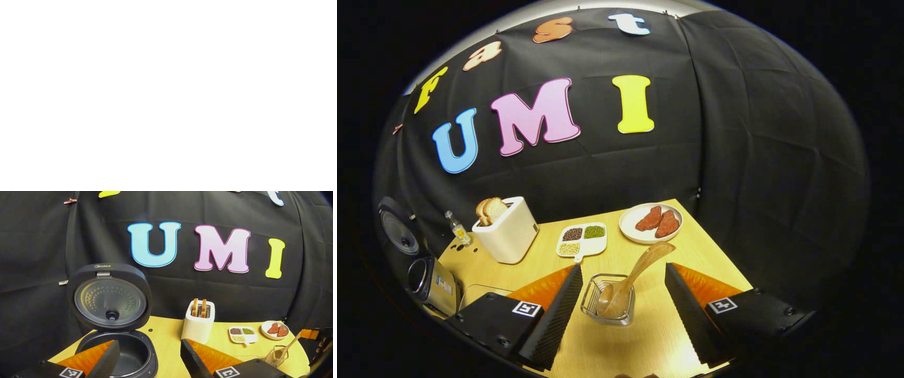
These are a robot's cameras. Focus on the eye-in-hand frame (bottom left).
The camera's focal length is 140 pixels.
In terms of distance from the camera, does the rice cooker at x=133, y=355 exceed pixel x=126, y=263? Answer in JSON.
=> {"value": false}
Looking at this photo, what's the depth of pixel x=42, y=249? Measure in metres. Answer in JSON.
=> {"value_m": 0.561}
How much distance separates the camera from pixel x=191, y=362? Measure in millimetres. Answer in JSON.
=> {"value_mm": 102}
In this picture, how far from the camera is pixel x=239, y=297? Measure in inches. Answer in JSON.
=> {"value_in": 29.9}
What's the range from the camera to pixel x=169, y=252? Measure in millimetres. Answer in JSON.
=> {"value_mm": 777}
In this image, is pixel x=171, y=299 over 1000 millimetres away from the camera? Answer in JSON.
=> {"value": false}
